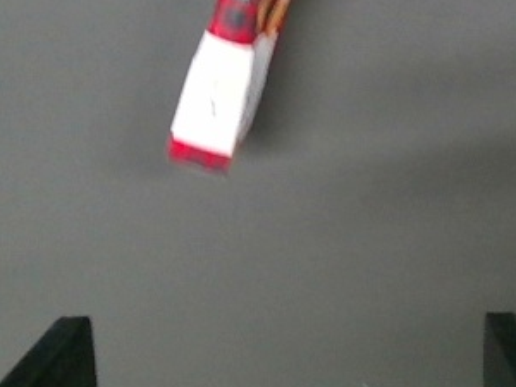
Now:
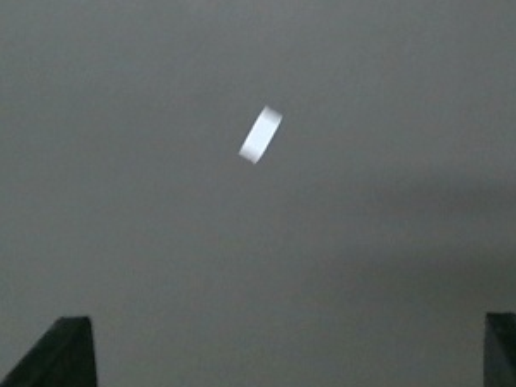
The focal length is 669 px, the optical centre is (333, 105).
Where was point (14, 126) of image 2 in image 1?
out of view
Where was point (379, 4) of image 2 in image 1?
out of view
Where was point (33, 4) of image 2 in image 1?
out of view
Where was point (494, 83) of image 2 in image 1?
out of view
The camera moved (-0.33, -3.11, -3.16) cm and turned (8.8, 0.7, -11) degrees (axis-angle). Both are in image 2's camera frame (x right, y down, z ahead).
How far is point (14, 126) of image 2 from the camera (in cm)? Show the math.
In image 1: out of view, so can't triangulate
Estimated depth ≈ 55.5 cm
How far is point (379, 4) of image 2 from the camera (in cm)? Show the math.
In image 1: out of view, so can't triangulate
Estimated depth ≈ 53.3 cm
